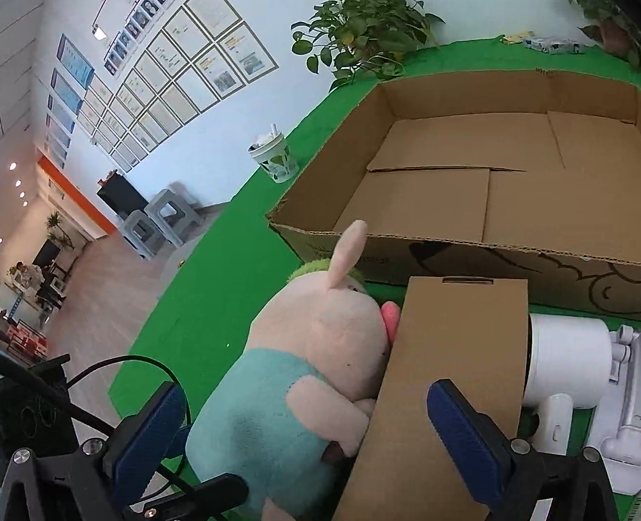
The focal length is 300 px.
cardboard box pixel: x=497, y=165
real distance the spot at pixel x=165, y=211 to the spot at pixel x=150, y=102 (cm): 139.7
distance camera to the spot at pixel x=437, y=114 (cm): 45.1
